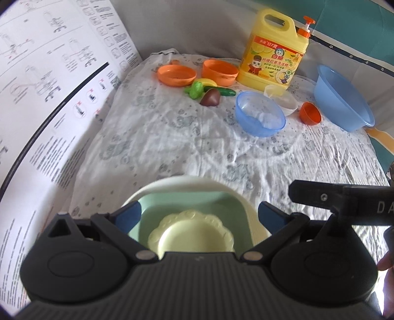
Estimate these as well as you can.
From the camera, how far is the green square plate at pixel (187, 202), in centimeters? 22.4
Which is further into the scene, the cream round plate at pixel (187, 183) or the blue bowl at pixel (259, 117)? blue bowl
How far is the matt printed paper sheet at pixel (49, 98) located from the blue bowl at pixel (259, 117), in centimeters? 42.2
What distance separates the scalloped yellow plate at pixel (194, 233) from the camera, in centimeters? 20.1
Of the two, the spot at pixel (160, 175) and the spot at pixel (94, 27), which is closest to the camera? spot at pixel (160, 175)
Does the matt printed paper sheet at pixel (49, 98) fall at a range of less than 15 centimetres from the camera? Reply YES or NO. NO
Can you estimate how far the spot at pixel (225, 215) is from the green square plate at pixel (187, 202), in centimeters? 5.1
